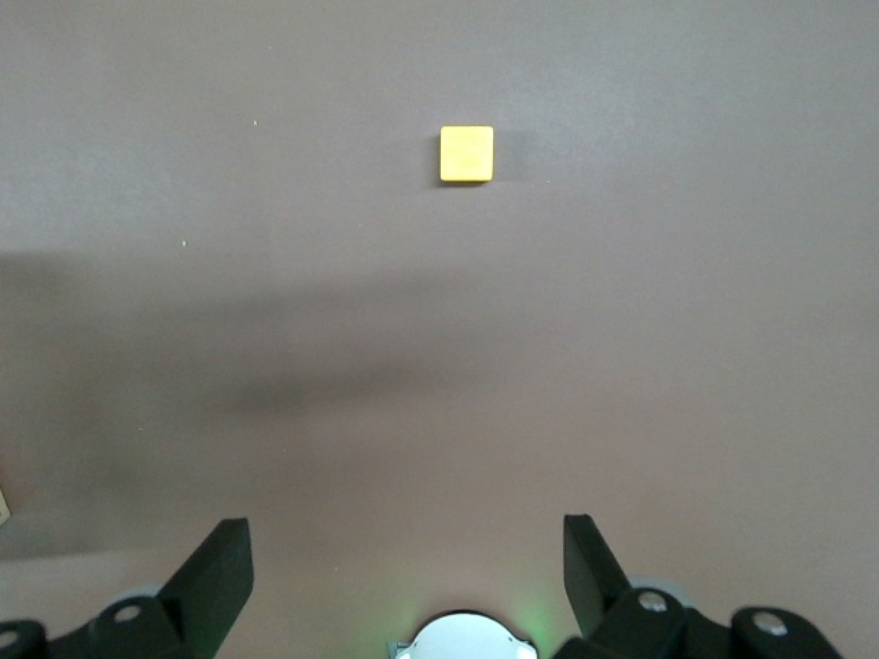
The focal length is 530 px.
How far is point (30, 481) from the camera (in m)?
0.67
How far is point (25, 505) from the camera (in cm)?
68.2
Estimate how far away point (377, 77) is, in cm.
53.6
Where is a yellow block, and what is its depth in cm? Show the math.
Position in the image: (464, 144)
Edges: (466, 126), (466, 180)
Apparent size = 180 - 126 = 54 px
True size ≈ 5.0 cm
Depth = focal length · true size / apparent size = 530 · 5.0 / 54 = 49.1 cm
